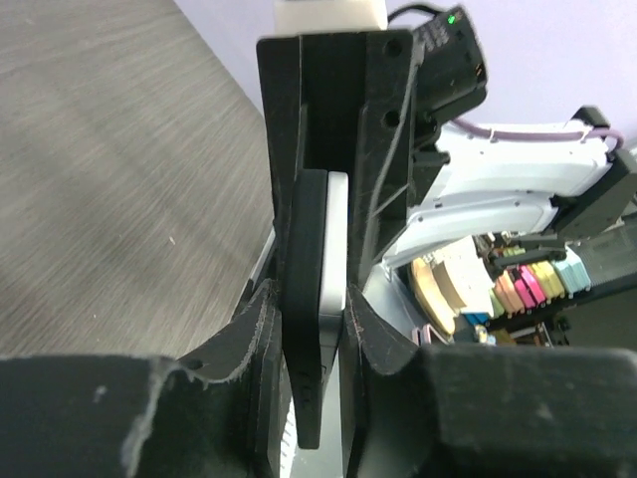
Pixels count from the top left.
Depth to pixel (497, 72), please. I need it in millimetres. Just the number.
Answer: 590
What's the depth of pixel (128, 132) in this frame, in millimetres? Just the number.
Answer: 392
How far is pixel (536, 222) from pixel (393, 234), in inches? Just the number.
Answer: 11.7
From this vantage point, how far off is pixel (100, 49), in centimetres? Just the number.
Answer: 40.8
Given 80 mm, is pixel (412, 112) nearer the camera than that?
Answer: no
